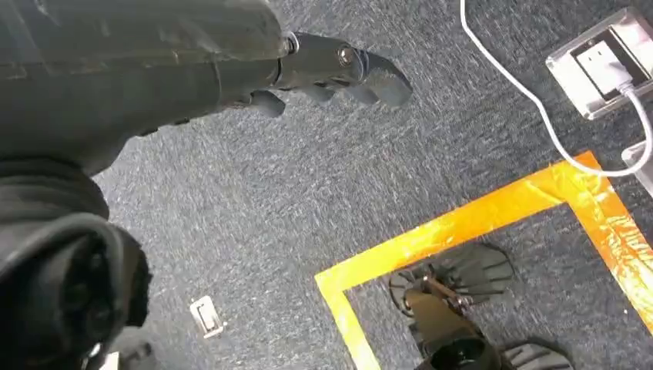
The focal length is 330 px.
range to the spot at (473,45) ... 0.58 m
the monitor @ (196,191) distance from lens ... not in this picture
the socket @ (601,61) camera depth ... 0.50 m
